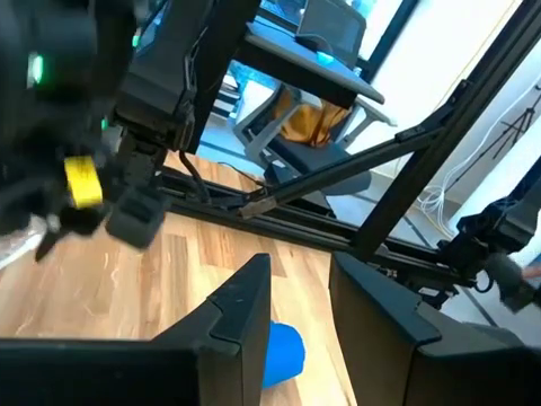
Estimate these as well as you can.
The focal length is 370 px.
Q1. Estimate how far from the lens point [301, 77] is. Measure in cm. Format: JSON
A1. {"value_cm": 81.1}

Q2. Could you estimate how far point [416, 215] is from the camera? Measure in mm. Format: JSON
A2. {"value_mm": 2923}

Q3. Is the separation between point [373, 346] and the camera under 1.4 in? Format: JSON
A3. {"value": false}

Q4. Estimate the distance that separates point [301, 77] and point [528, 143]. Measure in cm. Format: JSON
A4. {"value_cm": 264.7}

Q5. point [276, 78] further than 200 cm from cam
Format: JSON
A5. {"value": false}

